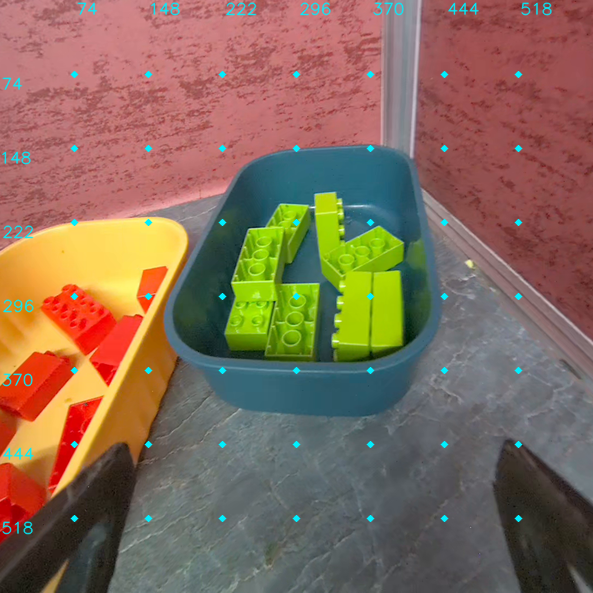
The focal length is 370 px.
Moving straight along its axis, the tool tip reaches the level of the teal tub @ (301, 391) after 8.3 cm.
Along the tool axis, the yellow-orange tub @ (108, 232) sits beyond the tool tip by 23.0 cm.
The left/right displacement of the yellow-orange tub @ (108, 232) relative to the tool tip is 16.7 cm to the left.
